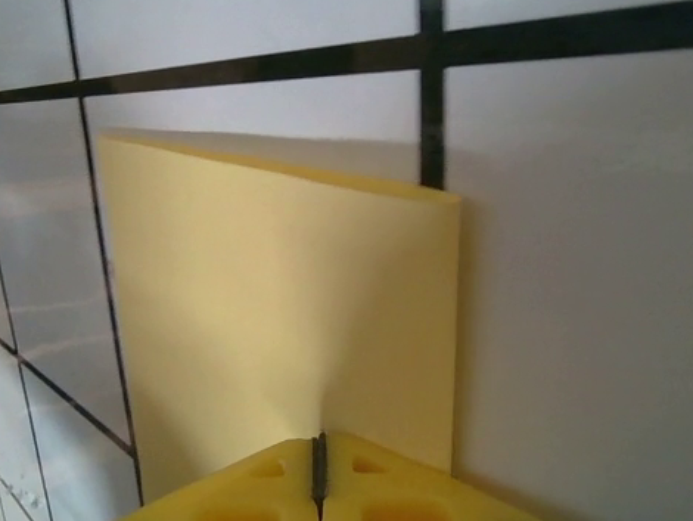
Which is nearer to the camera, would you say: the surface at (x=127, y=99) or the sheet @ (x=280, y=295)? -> Looks like the sheet @ (x=280, y=295).
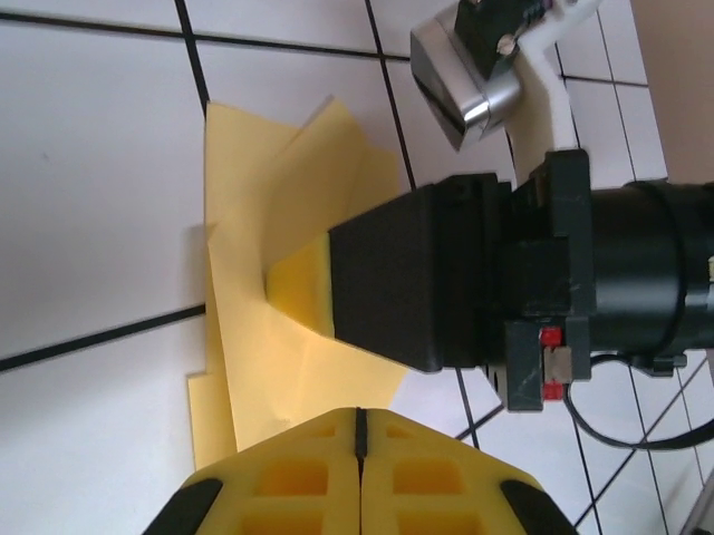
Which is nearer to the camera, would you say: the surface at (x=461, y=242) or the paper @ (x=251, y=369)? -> Looks like the surface at (x=461, y=242).
